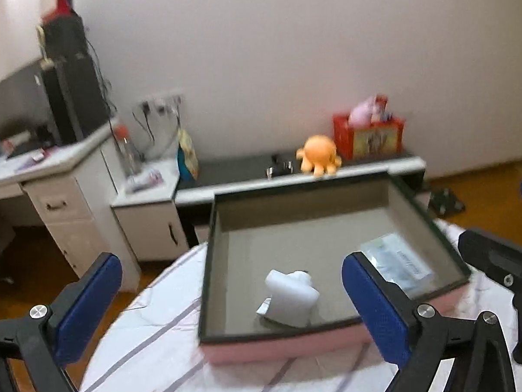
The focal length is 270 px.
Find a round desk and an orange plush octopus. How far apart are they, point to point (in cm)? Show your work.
Round desk: pixel (167, 377), depth ≈ 20.2 cm
Orange plush octopus: pixel (317, 155), depth ≈ 107.5 cm
Difference across the image ≈ 51.8 cm
Depth difference = 107.5 - 20.2 = 87.3 cm
Straight-line distance = √(difference across the image² + depth difference²) = √(51.8² + 87.3²) = 101.5 cm
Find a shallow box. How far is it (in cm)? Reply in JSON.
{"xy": [281, 351], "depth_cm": 19.9}
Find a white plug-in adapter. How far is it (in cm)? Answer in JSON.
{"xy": [289, 302], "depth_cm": 22.5}
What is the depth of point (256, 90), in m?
1.235
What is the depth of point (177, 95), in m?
1.251
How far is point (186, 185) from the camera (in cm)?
119.4
